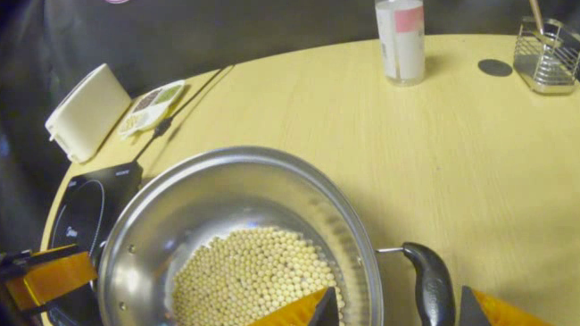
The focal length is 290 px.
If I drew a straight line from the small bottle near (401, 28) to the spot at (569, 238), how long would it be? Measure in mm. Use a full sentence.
The real-world distance between the small bottle near (401, 28) and the spot at (569, 238) is approximately 320 mm.
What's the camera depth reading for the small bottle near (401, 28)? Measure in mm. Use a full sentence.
From where the picture was taken, the small bottle near (401, 28) is about 292 mm away.
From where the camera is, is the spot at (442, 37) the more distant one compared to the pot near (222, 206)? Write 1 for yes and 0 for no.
1
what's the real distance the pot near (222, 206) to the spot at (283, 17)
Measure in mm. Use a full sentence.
In the real scene, the pot near (222, 206) and the spot at (283, 17) are separated by 413 mm, point to point.
